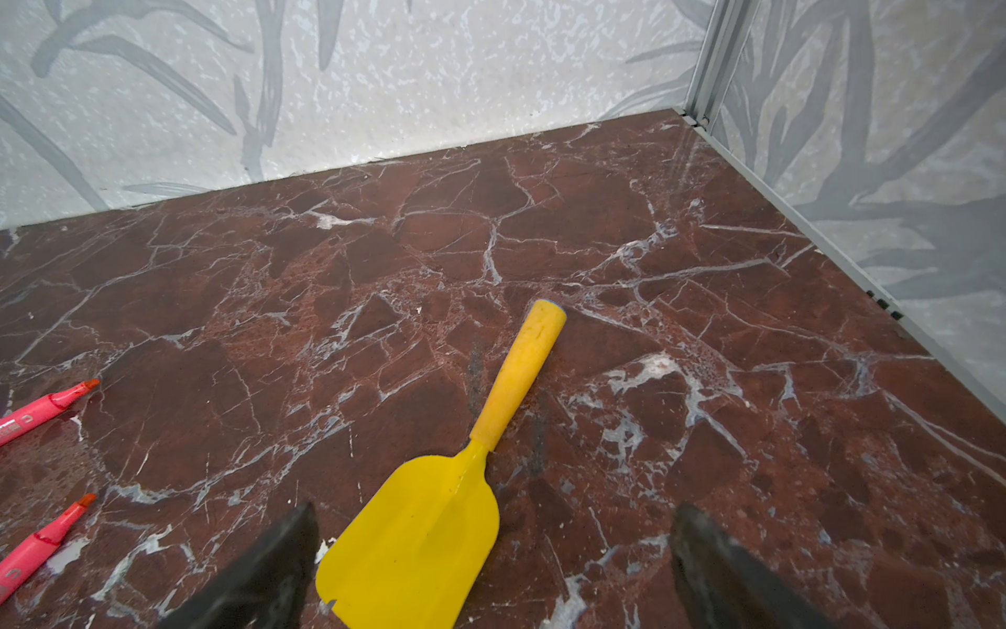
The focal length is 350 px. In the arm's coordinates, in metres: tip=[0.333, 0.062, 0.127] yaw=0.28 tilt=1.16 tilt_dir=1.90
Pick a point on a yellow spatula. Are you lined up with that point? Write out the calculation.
Yellow spatula: at (425, 545)
Going straight down, the gripper lands at: (512, 574)
Error right in the picture ≈ -0.045 m
Error up in the picture ≈ 0.012 m
Picture right, in the arm's axes = (cos(yaw), sin(yaw)) = (cos(0.28), sin(0.28)) = (0.961, 0.276)
Picture up, in the arm's axes = (-sin(yaw), cos(yaw)) = (-0.276, 0.961)
Move = error right * picture right + error up * picture up = -0.045 * (0.961, 0.276) + 0.012 * (-0.276, 0.961) = (-0.047, -0.001) m
Target = tip + move = (0.333, 0.062) + (-0.047, -0.001) = (0.286, 0.061) m
Distance to move = sqrt((-0.047)^2 + (-0.001)^2) = 0.047 m
Lined up (within 0.02 m)? 0.047 >= 0.02, so no
